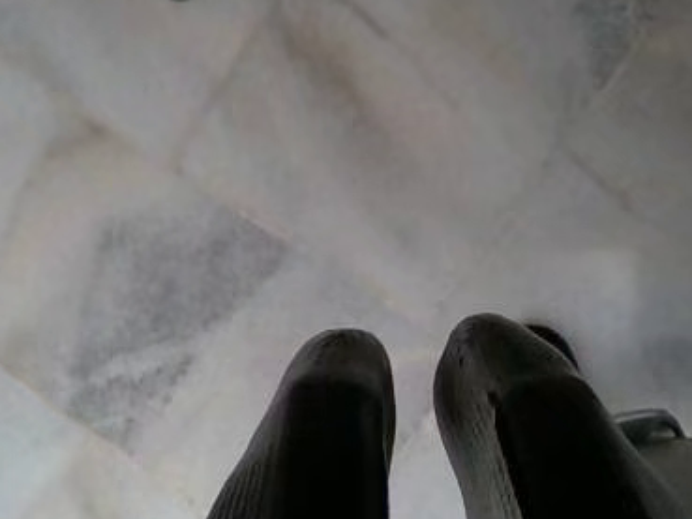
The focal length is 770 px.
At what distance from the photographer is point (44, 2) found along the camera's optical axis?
0.758 meters

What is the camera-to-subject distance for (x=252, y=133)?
2.318ft

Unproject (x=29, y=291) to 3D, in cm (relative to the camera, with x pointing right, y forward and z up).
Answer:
(-31.0, 75.0, -3.2)

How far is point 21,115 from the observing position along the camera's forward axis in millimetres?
758

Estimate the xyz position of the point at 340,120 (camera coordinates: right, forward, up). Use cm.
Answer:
(-0.5, 69.1, 12.3)

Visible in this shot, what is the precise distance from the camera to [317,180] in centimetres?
69.3

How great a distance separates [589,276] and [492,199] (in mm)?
106

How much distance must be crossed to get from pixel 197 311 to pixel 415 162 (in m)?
0.243

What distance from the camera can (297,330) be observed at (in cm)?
69.3

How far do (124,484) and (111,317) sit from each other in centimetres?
16.1

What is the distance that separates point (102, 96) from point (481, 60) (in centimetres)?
35.6

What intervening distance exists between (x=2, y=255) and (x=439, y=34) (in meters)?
0.470

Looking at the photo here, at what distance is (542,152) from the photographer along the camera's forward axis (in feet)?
2.155

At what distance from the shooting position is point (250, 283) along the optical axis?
70.3cm

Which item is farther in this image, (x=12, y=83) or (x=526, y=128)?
(x=12, y=83)

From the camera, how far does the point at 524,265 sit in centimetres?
65.6

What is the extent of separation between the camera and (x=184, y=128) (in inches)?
28.33

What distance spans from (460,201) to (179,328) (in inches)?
11.22

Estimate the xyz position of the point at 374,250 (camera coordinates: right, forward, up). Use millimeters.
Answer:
(25, 681, 7)
